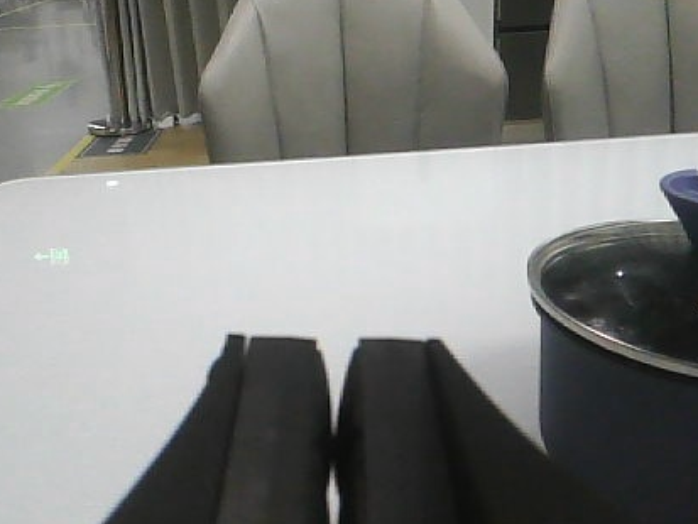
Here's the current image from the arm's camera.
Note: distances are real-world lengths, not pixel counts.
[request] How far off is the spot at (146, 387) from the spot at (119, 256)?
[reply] 21.2 centimetres
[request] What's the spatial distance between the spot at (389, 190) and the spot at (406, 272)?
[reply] 18.9 centimetres
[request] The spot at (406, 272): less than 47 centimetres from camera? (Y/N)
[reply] N
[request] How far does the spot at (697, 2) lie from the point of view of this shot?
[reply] 132.3 centimetres
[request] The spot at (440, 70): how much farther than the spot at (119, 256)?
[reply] 61.8 centimetres
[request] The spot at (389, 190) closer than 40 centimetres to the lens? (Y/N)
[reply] N
